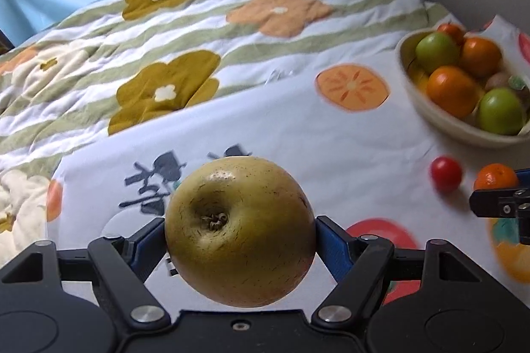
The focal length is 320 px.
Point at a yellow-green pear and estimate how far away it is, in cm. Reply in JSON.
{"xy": [240, 230], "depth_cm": 11.2}
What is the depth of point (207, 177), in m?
0.127
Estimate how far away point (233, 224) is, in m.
0.114
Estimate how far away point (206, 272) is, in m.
0.115
